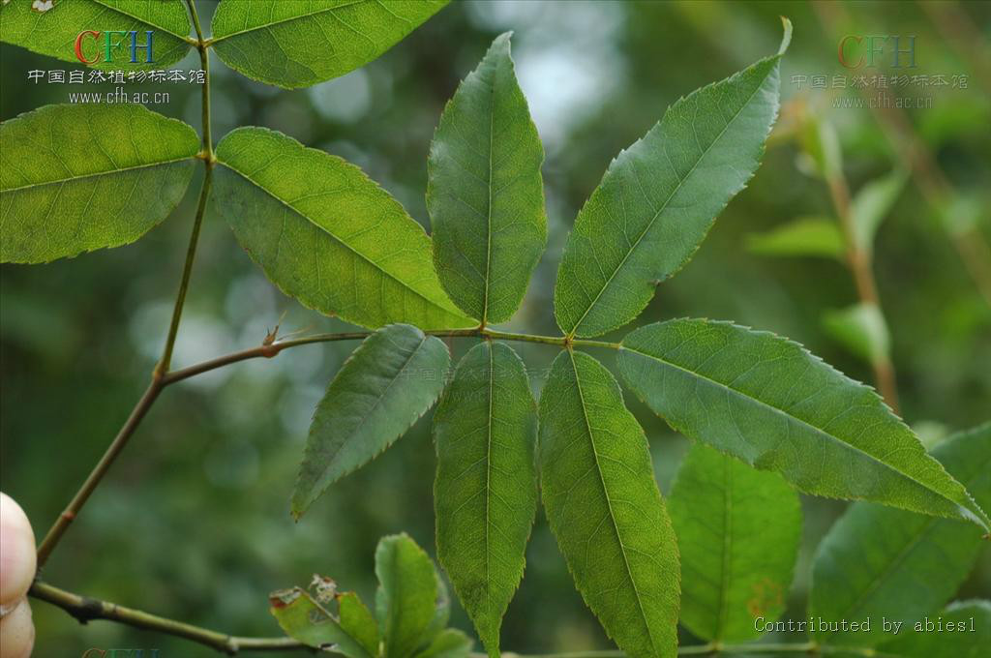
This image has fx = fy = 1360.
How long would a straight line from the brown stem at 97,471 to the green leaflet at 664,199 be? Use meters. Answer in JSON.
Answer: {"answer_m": 0.088}
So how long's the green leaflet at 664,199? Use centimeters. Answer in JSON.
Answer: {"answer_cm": 5.1}
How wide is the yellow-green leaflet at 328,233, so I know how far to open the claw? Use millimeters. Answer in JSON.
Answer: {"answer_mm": 19}
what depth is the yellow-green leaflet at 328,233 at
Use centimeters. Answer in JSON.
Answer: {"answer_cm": 18.5}
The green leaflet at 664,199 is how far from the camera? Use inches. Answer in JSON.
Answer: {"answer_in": 7.2}
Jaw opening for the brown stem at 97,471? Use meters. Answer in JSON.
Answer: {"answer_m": 0.002}
